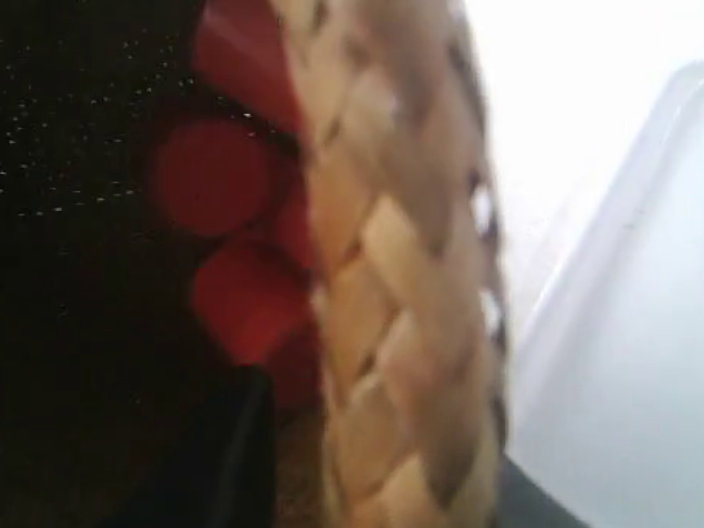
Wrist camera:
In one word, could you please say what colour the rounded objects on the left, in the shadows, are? Red
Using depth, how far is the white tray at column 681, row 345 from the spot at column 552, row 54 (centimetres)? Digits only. 18.4
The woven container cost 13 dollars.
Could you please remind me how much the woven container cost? 13 dollars
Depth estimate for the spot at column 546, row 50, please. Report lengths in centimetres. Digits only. 45.3
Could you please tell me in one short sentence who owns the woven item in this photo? I can't tell who owns it from the photo.
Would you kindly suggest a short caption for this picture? Close-up of a braided rim
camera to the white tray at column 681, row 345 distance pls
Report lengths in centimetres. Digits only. 37.3
